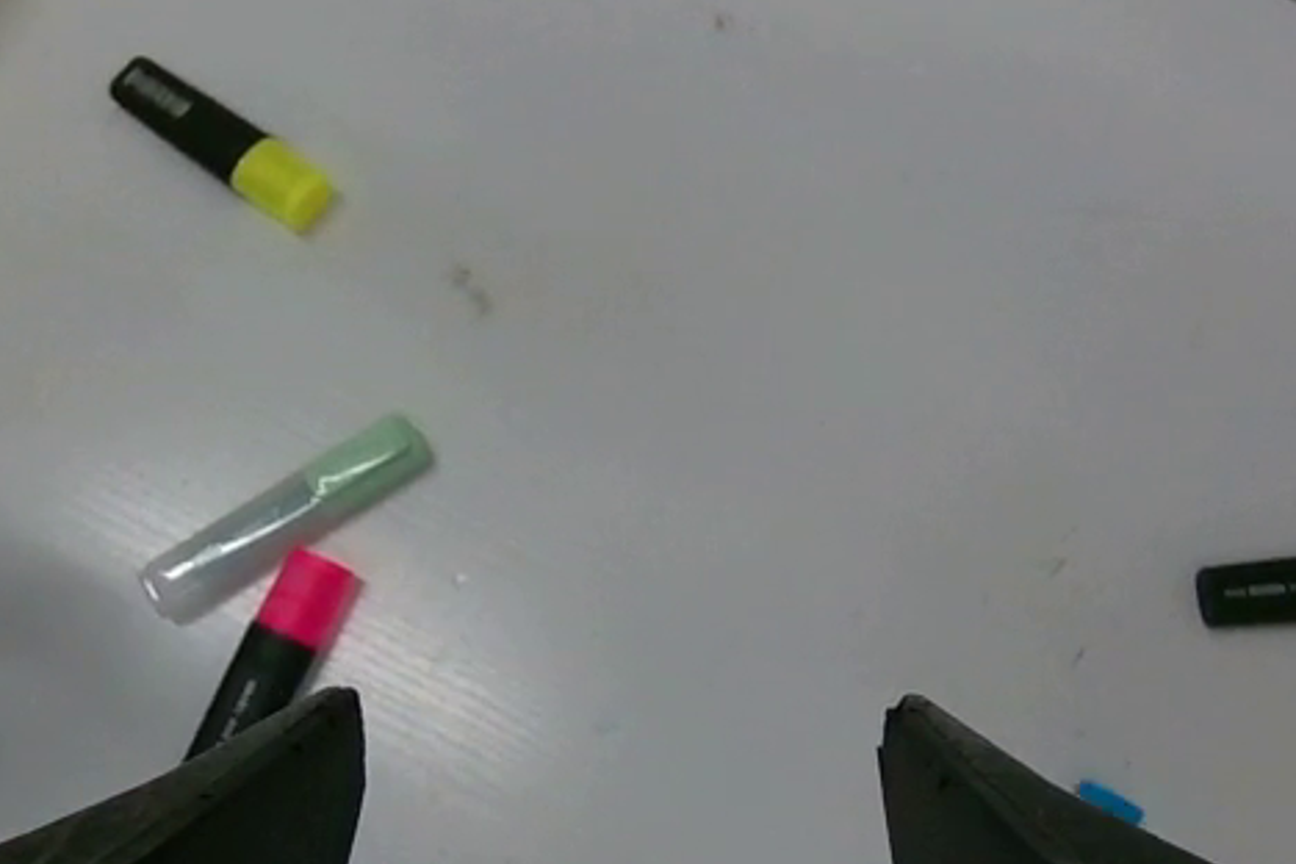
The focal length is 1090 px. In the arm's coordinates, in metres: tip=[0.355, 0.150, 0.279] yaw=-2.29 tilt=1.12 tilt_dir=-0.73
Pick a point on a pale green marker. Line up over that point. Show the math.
Pale green marker: pixel (380, 458)
Spot straight below the gripper: (640, 803)
Error right in the image ≈ -0.101 m
Error up in the image ≈ 0.130 m
Image right, in the arm's axes = (cos(yaw), sin(yaw)) = (cos(-2.29), sin(-2.29)) = (-0.659, -0.752)
Image up, in the arm's axes = (-sin(yaw), cos(yaw)) = (0.752, -0.659)
Move = error right × image right + error up × image up = -0.101 × (-0.659, -0.752) + 0.130 × (0.752, -0.659) = (0.164, -0.010) m
New position = tip + move = (0.355, 0.150) + (0.164, -0.010) = (0.519, 0.140) m
Distance to move = √(0.164² + (-0.010)²) = 0.164 m
Lined up before moving (within 0.02 m)? 0.164 ≥ 0.02, so no
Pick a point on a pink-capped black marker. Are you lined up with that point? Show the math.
Pink-capped black marker: pixel (294, 627)
Spot straight below the gripper: (640, 803)
Error right in the image ≈ -0.127 m
Error up in the image ≈ 0.063 m
Image right, in the arm's axes = (cos(yaw), sin(yaw)) = (cos(-2.29), sin(-2.29)) = (-0.659, -0.752)
Image up, in the arm's axes = (-sin(yaw), cos(yaw)) = (0.752, -0.659)
Move = error right × image right + error up × image up = -0.127 × (-0.659, -0.752) + 0.063 × (0.752, -0.659) = (0.131, 0.054) m
New position = tip + move = (0.355, 0.150) + (0.131, 0.054) = (0.486, 0.204) m
Distance to move = √(0.131² + 0.054²) = 0.142 m
Lined up (within 0.02 m)? 0.142 ≥ 0.02, so no
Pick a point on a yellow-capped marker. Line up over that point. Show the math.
Yellow-capped marker: pixel (253, 162)
Spot straight below the gripper: (640, 803)
Error right in the image ≈ -0.159 m
Error up in the image ≈ 0.254 m
Image right, in the arm's axes = (cos(yaw), sin(yaw)) = (cos(-2.29), sin(-2.29)) = (-0.659, -0.752)
Image up, in the arm's axes = (-sin(yaw), cos(yaw)) = (0.752, -0.659)
Move = error right × image right + error up × image up = -0.159 × (-0.659, -0.752) + 0.254 × (0.752, -0.659) = (0.296, -0.048) m
New position = tip + move = (0.355, 0.150) + (0.296, -0.048) = (0.651, 0.102) m
Distance to move = √(0.296² + (-0.048)²) = 0.300 m
Lined up before moving (within 0.02 m)? 0.300 ≥ 0.02, so no
